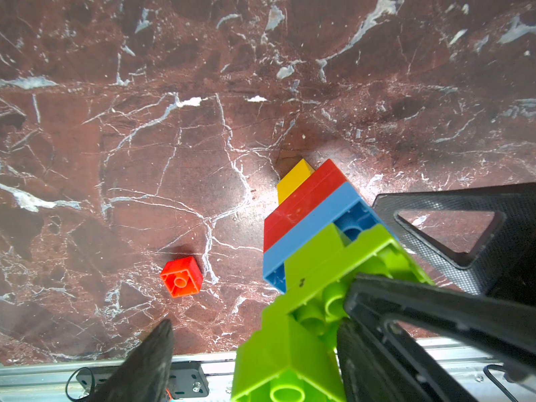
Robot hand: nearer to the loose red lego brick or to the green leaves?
The green leaves — that one's closer.
